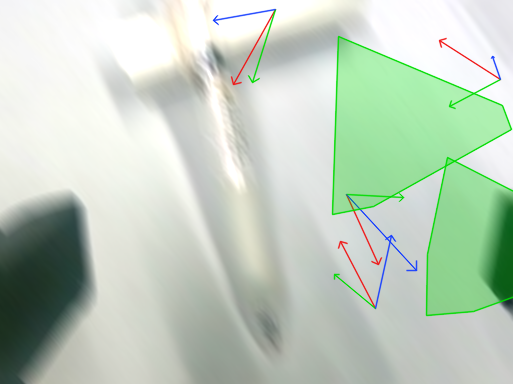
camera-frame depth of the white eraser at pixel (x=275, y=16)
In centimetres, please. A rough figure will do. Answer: 14
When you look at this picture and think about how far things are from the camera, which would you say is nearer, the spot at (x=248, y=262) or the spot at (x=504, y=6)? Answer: spot at (x=248, y=262)
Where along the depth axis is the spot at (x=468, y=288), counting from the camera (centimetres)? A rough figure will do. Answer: 14
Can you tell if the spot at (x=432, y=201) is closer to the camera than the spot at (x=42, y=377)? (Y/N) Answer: N
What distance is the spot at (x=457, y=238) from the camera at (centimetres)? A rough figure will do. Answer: 15
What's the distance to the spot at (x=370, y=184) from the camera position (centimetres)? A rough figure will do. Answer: 15
